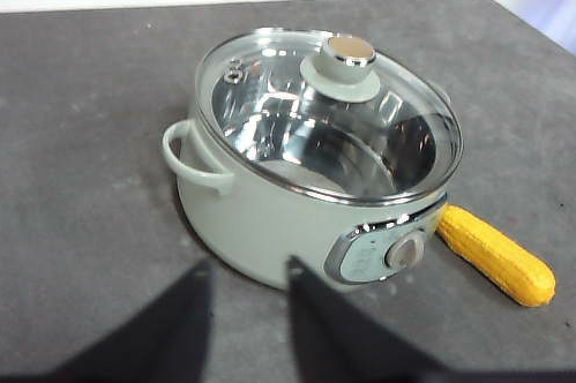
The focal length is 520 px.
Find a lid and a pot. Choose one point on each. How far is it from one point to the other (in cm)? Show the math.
Lid: at (289, 115), depth: about 55.5 cm
Pot: at (319, 156), depth: about 57.8 cm
Difference in the image plane: about 5.5 cm
Depth difference = 57.8 - 55.5 = 2.3 cm
Total distance = sqrt(difference in the image plane^2 + depth difference^2) = sqrt(5.5^2 + 2.3^2) = 6.0 cm
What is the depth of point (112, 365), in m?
0.080
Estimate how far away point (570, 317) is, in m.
0.514
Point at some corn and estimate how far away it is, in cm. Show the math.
Location: (522, 276)
Edges: (482, 273), (510, 238)
Size in the image = sqrt((510 - 482)^2 + (273 - 238)^2) = 45 px
True size: about 4.3 cm
Depth = focal length * true size / size in the image = 520 * 4.3 / 45 = 49.7 cm
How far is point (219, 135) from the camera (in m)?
0.403
